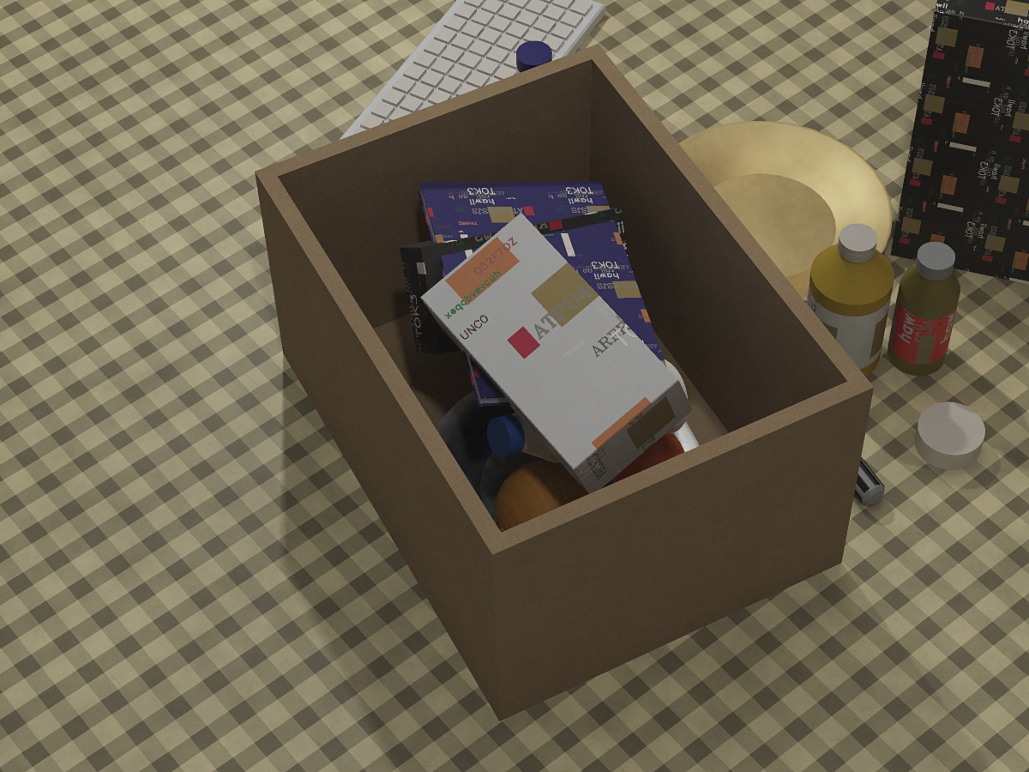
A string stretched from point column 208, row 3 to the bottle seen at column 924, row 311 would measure 2.6 ft.
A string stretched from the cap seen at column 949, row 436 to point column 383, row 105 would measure 2.0 ft.
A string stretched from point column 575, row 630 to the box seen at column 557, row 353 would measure 0.7 ft.
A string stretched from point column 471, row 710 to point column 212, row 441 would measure 1.1 ft.
